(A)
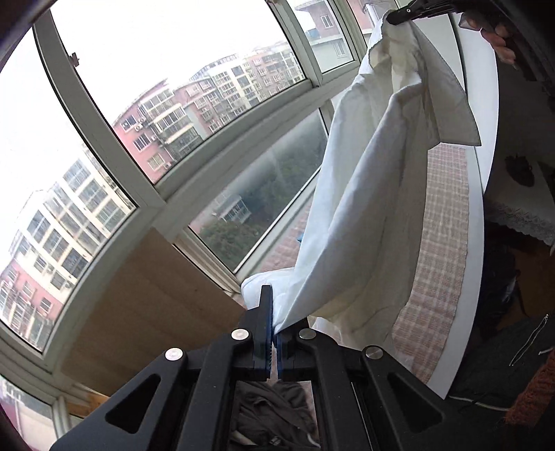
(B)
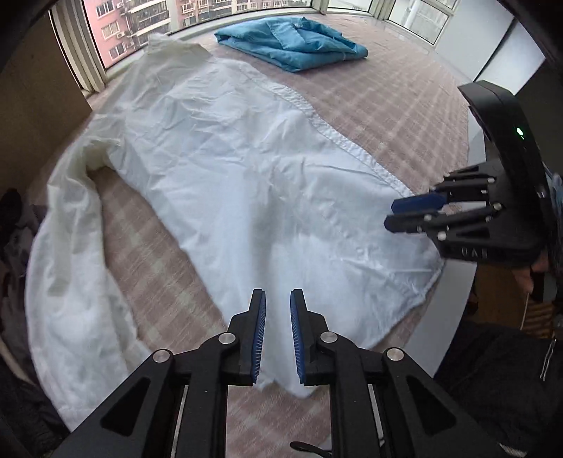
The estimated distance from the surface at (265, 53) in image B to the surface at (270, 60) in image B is 25 millimeters.
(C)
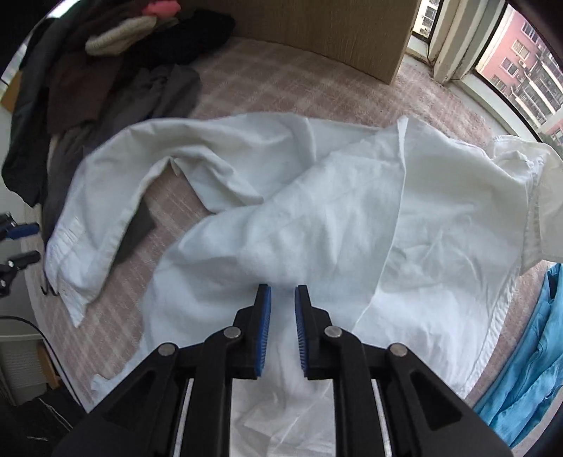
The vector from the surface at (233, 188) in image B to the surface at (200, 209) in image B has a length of 37 millimeters.
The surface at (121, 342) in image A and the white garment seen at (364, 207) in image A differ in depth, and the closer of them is the white garment seen at (364, 207) in image A.
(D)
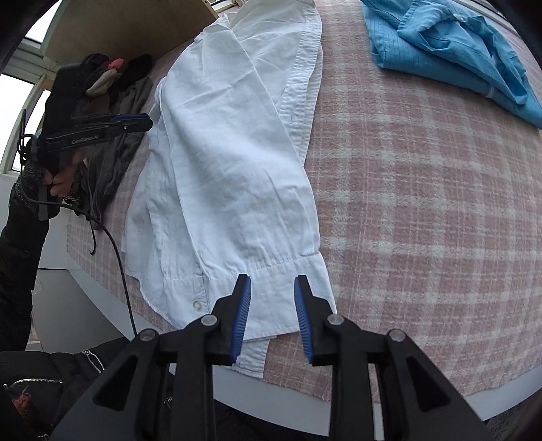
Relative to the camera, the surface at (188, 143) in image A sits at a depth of 548 millimeters.
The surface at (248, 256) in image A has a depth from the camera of 850 millimeters.
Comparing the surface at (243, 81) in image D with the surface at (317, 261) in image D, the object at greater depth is the surface at (243, 81) in image D.
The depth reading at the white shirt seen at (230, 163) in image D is 189 millimeters.
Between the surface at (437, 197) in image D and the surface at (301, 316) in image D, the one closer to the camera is the surface at (301, 316) in image D.
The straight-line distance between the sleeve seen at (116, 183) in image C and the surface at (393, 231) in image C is 248 millimeters.
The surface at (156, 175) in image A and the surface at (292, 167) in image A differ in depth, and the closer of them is the surface at (156, 175) in image A.
